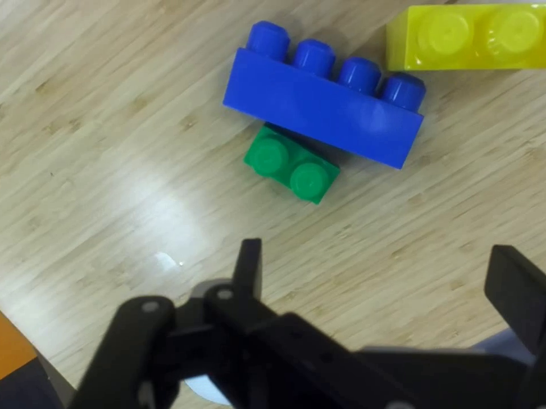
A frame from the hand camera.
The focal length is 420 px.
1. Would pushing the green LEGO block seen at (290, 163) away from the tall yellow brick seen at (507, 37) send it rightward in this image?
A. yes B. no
B
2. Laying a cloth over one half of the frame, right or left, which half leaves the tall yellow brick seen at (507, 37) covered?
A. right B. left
A
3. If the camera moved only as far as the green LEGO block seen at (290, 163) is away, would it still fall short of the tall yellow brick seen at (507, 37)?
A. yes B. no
B
